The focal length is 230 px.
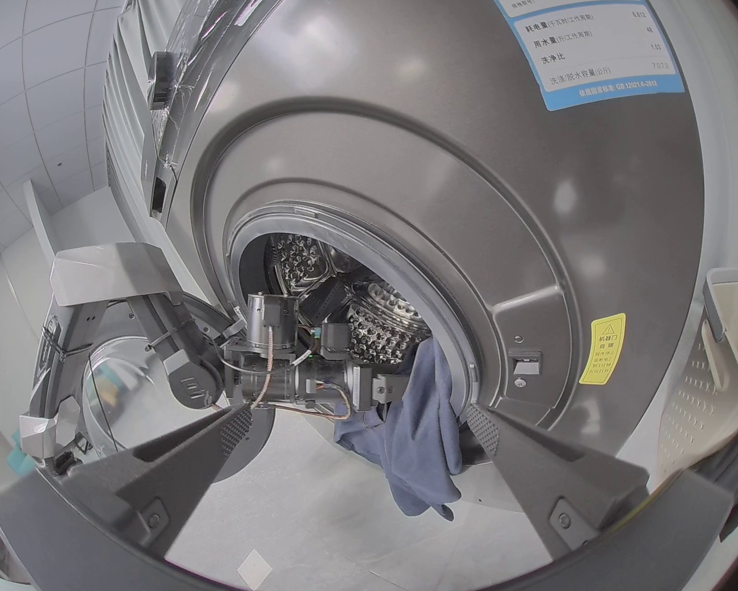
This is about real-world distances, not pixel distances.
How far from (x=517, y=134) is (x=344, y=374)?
0.811ft

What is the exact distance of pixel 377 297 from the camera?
1.972ft

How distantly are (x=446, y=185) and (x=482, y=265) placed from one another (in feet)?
0.15

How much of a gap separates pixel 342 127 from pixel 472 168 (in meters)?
0.07

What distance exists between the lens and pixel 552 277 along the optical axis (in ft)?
0.32

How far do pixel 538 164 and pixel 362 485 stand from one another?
695 millimetres

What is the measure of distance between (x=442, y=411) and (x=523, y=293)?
14.3 centimetres

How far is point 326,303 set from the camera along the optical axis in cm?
54.0

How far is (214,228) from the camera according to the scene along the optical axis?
24.4 centimetres

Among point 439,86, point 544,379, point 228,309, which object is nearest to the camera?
point 439,86

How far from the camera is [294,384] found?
0.23m

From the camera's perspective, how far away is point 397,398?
0.24 metres

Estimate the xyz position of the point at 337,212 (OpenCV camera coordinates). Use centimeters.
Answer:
(-2.0, -5.4, 14.6)

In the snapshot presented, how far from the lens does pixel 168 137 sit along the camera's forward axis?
0.521 feet

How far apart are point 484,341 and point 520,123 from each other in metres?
0.12

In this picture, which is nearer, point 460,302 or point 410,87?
point 410,87

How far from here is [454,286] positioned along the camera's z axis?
0.447 feet

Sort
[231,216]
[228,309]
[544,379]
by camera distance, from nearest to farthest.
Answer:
[544,379] < [231,216] < [228,309]

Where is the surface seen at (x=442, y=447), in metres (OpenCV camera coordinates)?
(0.075, 0.152, 0.205)

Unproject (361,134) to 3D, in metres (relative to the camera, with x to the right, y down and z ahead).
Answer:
(-0.003, -0.081, 0.102)

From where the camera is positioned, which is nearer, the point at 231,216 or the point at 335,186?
the point at 335,186

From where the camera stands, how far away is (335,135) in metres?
0.11

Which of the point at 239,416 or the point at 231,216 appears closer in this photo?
the point at 239,416
